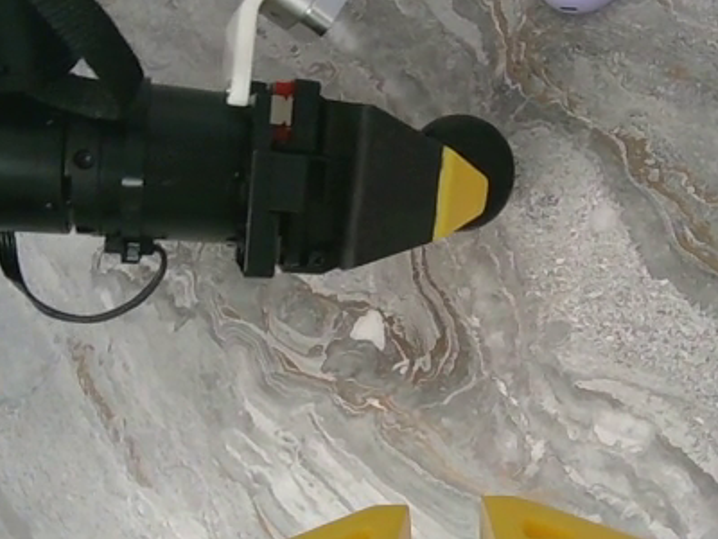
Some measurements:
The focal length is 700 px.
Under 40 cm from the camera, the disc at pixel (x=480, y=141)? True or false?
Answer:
True.
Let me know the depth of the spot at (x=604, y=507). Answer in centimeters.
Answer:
27.6 cm.
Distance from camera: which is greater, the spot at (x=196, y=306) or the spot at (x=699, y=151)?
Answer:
The spot at (x=196, y=306).
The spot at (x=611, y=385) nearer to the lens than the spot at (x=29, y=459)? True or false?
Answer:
True.
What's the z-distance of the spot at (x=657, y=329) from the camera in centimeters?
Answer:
28.1 cm.
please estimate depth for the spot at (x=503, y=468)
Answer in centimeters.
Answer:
30.3 cm.
